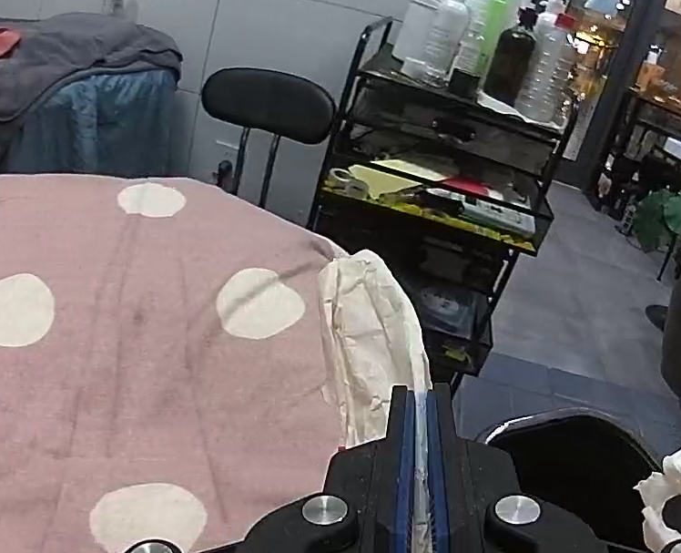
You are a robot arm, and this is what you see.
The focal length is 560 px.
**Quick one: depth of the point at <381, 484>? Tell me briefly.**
91 millimetres from the camera.

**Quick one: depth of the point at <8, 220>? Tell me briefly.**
439 millimetres from the camera.

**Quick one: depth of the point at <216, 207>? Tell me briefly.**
522 millimetres from the camera.

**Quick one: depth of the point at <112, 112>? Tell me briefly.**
958 millimetres from the camera.

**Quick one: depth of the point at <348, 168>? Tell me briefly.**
787 millimetres from the camera.

